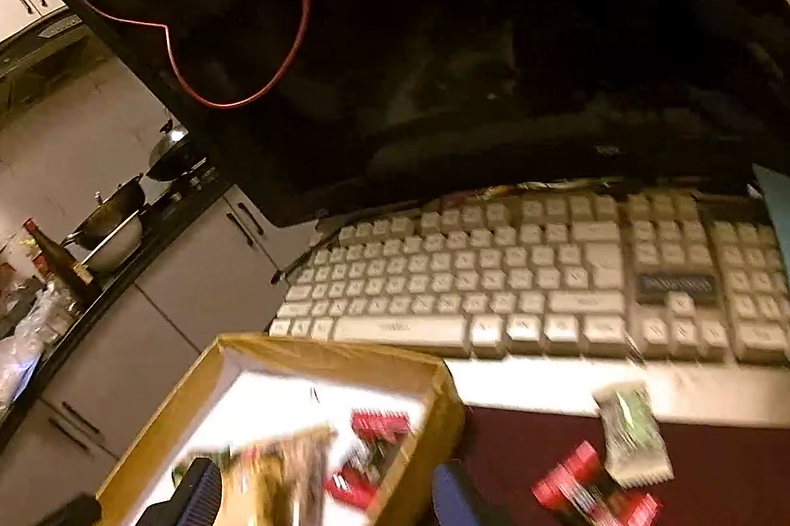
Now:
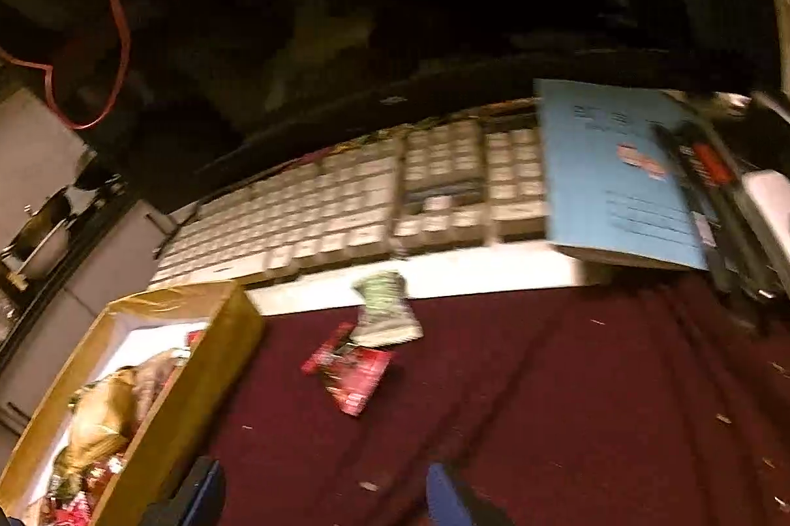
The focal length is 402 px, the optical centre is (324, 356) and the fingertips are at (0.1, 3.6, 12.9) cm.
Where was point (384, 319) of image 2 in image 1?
[644, 453]
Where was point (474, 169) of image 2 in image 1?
[710, 265]
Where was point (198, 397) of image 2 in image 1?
[396, 522]
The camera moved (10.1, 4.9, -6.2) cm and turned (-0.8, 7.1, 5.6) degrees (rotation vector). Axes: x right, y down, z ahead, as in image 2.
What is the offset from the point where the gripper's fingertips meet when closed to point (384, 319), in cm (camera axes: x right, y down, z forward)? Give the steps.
In image 1: (644, 453)
Lens distortion: too large to triangulate
Depth ≈ 22.3 cm
Right of the camera = (x − centre x) × depth / focal length = (384 − 324) × 22.3 / 402 = 3.3 cm
Down from the camera = (y − centre y) × depth / focal length = (319 − 356) × 22.3 / 402 = -2.1 cm
From the fingertips = (right, down, depth) − fingertips = (3.3, -2.1, 22.3) − (0.1, 3.6, 12.9) = (3.2, -5.7, 9.4) cm
If I closed now, would that point be between the fingertips? no
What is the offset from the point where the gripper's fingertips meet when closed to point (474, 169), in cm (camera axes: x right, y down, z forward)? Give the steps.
In image 1: (710, 265)
Lens distortion: too large to triangulate
Depth ≈ 23.7 cm
Right of the camera ≈ 10.1 cm
Down from the camera ≈ -12.7 cm
From the fingertips = (right, down, depth) − fingertips = (10.1, -12.7, 23.7) − (0.1, 3.6, 12.9) = (10.0, -16.3, 10.8) cm
If I closed now, would that point be between the fingertips? no
